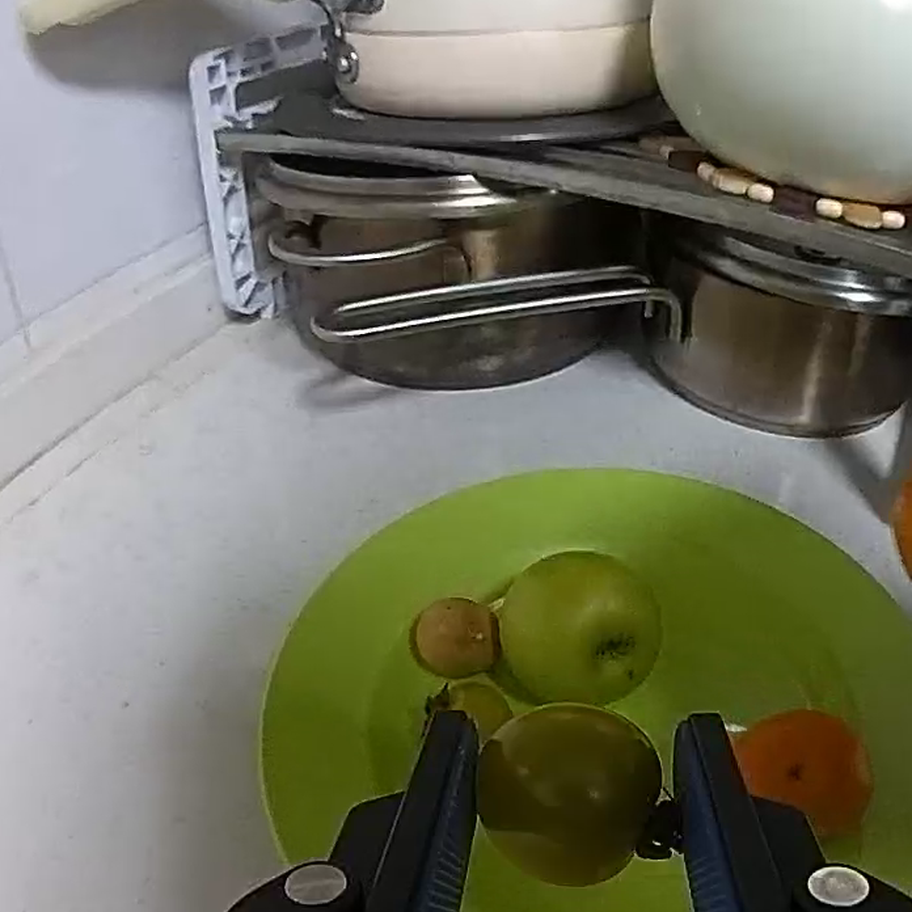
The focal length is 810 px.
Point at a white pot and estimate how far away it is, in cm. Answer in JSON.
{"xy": [835, 28], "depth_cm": 22.2}
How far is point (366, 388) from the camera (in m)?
0.40
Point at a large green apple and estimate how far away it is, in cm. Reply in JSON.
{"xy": [581, 632], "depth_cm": 23.4}
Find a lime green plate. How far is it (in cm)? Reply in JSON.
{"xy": [777, 620], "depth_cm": 28.6}
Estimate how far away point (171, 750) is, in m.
0.24
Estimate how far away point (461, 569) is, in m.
0.30
